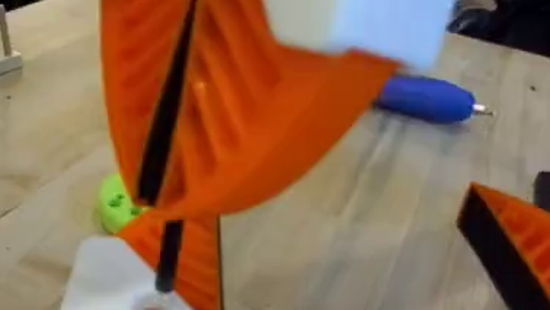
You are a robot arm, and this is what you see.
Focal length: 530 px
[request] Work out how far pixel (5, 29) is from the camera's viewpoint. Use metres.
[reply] 0.560 m
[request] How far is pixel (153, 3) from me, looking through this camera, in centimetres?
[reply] 13.8 cm
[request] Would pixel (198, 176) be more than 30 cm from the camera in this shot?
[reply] no
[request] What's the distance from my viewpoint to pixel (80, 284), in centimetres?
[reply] 10.3 cm
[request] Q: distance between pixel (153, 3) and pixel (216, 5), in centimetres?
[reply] 2.5 cm
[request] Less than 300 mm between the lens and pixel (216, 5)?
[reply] yes
